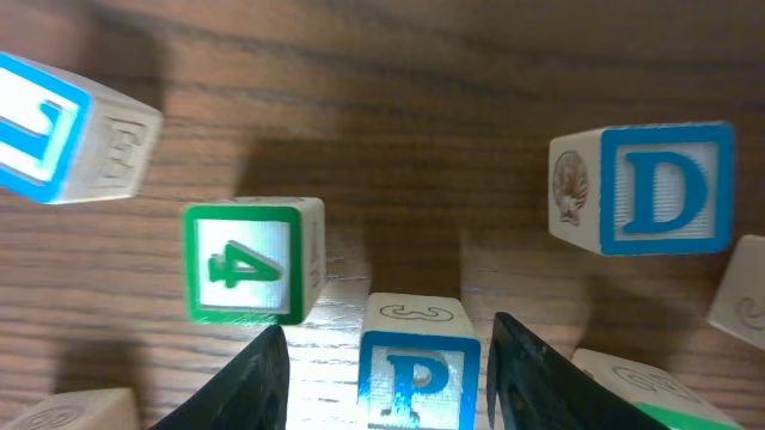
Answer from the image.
If the green-faced cube @ 254,237 slid into the blue-framed block @ 686,133, which way would the blue-framed block @ 686,133 get knocked from the camera's view, left or right? Answer: right
To centre the blue-framed block @ 686,133 in the next shot, should the wrist yaw left or right? Answer: right
If you stood behind the camera looking the way it points, which hand would be on the side of the green-faced cube @ 254,237: left or right? Answer: left
